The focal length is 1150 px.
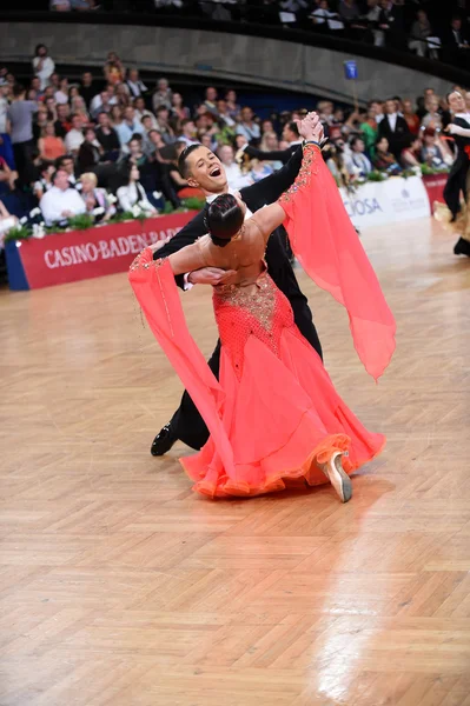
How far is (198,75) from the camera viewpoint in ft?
66.7

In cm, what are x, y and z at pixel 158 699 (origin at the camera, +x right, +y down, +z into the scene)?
(-19, 87, 288)

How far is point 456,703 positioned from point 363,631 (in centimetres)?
51

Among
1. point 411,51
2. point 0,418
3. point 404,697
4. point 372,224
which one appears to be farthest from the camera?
point 411,51

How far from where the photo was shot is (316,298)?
31.8ft

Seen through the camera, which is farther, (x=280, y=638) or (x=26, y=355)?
(x=26, y=355)

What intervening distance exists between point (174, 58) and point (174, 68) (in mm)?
180

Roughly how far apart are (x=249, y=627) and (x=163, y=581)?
543 millimetres

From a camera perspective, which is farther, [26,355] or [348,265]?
[26,355]

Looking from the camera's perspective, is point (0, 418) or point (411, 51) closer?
point (0, 418)

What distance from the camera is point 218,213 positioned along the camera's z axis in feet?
13.9

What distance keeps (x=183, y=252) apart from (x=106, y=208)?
918 cm

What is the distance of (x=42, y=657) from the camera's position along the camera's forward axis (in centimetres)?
324

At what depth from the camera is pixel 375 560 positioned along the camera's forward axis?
3.70 m

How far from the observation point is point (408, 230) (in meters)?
14.9

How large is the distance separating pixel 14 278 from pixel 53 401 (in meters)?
6.13

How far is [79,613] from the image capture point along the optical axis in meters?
3.55

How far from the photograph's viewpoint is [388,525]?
13.2 ft

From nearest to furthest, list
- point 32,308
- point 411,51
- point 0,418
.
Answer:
point 0,418 → point 32,308 → point 411,51

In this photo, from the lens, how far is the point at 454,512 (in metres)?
4.09

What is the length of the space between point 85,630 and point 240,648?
1.75 ft

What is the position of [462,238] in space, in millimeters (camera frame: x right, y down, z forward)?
(2160, -1091, 10922)

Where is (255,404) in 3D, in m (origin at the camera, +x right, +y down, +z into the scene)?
(0.08, 0.21, 4.65)
